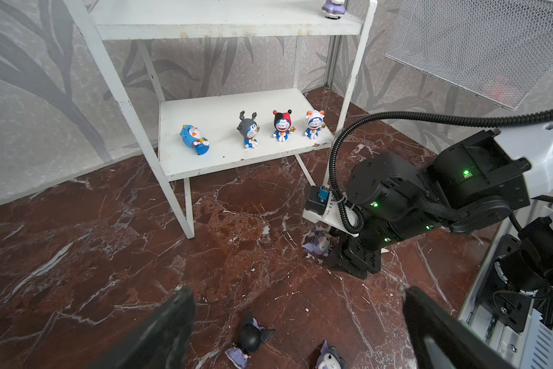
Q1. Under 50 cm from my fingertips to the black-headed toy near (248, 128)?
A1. Yep.

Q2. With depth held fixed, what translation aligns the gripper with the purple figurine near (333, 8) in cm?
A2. 4.5 cm to the right, 14.1 cm up.

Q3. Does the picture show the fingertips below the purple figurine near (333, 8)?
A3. Yep.

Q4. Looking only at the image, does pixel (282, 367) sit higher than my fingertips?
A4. Nope.

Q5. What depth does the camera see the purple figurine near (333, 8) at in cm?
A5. 25.6 cm.

